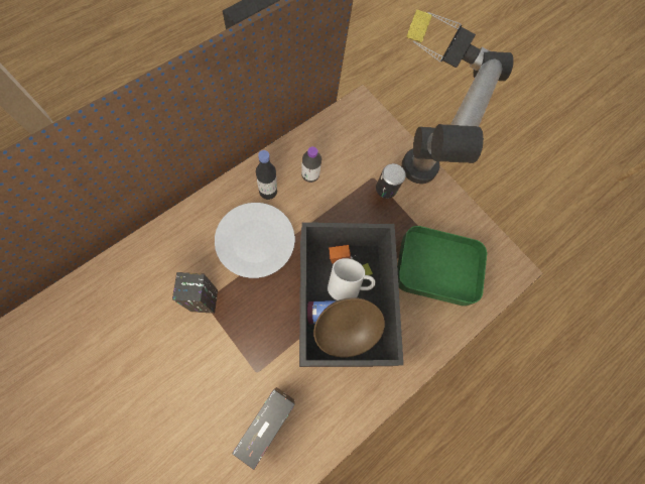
please estimate depth for the box seen at [264, 428]
Don't use digits.
Answer: Ninety-three centimetres
please estimate depth for the plate seen at [254, 240]
Don't use digits.
Answer: One hundred twenty-eight centimetres
Q: distance between the box seen at [264, 428] and the plate seen at [254, 240]? Don't use digits.
Answer: Fifty-six centimetres
